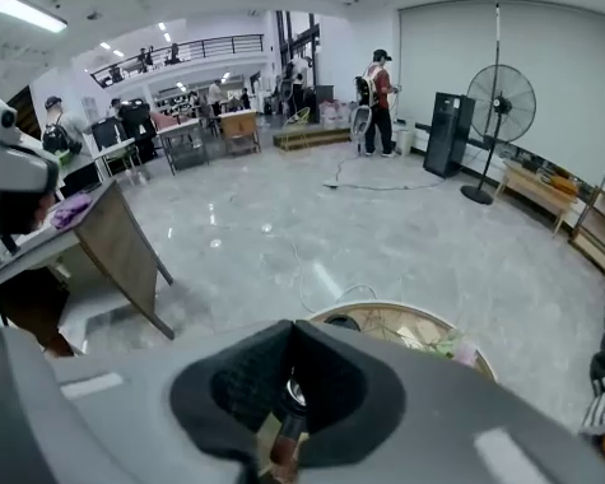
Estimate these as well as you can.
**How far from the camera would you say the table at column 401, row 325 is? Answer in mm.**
465

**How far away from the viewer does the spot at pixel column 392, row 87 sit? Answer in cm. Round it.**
211

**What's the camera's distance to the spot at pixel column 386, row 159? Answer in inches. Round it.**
108

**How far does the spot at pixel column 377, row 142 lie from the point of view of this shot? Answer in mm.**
2978

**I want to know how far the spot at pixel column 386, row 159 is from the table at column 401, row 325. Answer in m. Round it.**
2.93

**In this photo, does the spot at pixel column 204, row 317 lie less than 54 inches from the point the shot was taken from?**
yes

